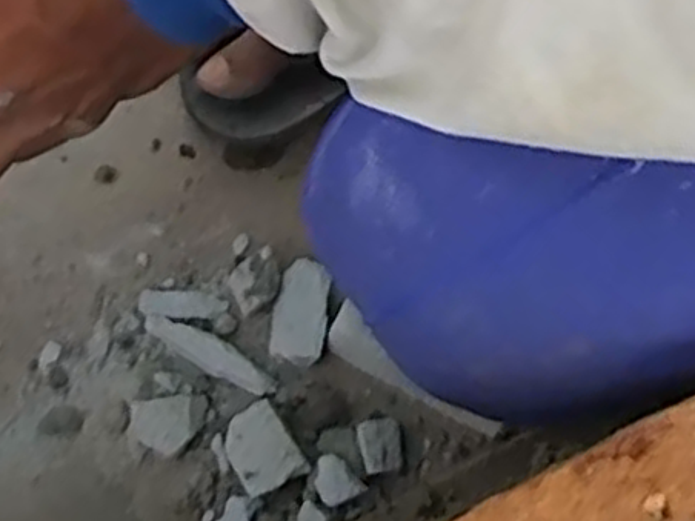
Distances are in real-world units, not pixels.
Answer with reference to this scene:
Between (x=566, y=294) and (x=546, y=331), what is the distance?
0.01 meters

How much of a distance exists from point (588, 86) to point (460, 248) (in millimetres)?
68

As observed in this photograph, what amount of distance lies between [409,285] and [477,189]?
0.03m

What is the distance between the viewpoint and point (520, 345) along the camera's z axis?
27.7 centimetres

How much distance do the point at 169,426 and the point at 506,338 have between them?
25.4 centimetres

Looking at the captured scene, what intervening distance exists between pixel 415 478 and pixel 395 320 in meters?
0.24

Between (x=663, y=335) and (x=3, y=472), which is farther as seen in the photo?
(x=3, y=472)

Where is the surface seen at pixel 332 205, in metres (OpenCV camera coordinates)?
(-0.004, -0.016, 0.295)

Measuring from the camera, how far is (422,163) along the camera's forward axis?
27.4 centimetres

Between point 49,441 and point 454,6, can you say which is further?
point 49,441

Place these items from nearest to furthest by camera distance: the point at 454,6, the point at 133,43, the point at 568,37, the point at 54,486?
the point at 568,37 < the point at 454,6 < the point at 133,43 < the point at 54,486

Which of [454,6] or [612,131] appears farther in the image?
[454,6]

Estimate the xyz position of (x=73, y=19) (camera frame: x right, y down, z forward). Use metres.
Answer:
(-0.081, -0.071, 0.299)

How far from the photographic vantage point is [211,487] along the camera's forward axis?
484mm

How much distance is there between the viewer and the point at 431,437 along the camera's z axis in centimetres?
50.6

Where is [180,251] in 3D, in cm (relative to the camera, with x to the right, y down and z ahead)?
(-8.9, -0.5, 54.1)

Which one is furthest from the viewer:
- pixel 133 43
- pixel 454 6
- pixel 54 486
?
pixel 54 486

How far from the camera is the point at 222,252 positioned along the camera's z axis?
1.771ft

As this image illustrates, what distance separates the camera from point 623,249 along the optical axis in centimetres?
25.5

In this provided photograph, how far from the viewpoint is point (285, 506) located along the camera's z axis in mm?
488

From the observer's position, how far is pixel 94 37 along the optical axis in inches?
12.08

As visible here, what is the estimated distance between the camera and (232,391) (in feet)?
1.67

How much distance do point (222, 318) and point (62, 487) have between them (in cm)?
11.4
